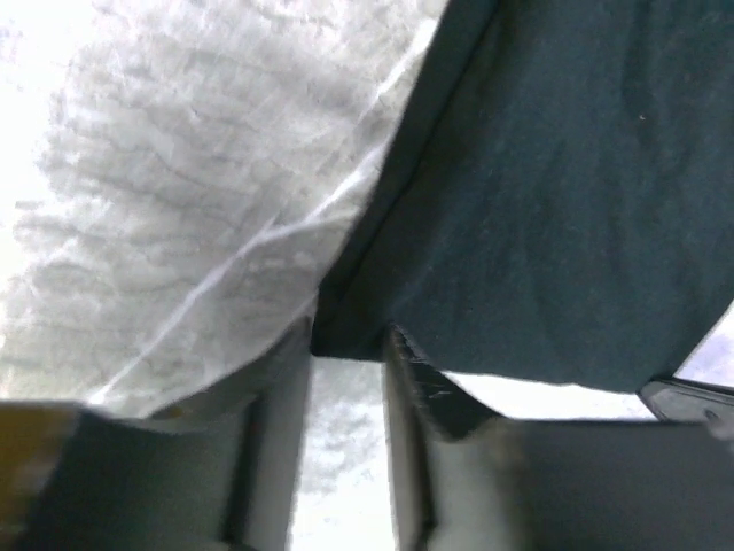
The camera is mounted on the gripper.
> Work out how far left or right the black cloth located at <544, 235> is from the claw. No need to be exact.
Looks like 76 mm to the right.
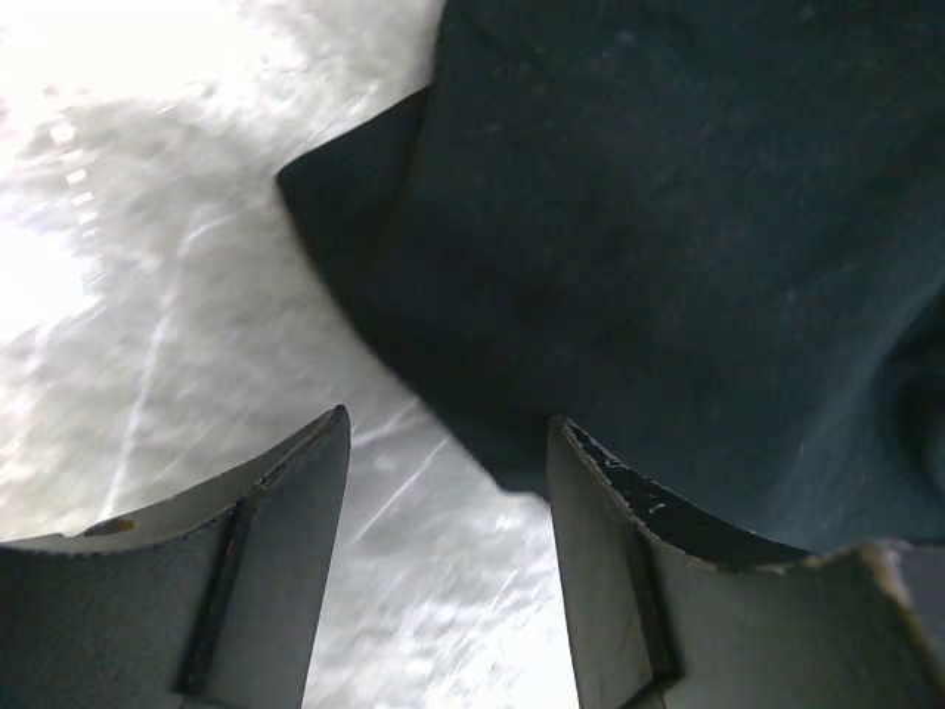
> Work out how far left or right the black cloth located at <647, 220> is from the claw. No need to be exact.
Looks like 60 mm to the right.
